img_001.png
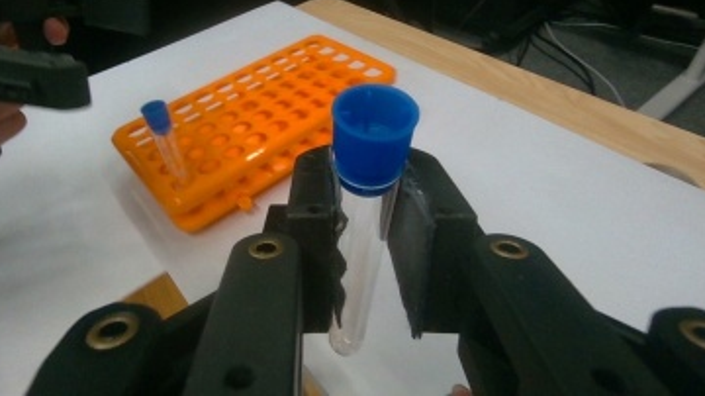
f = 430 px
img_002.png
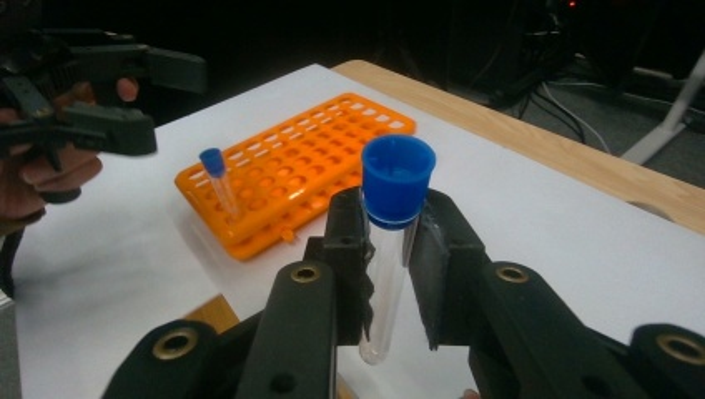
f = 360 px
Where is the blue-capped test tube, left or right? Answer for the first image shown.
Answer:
left
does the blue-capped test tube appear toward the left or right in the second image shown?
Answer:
left
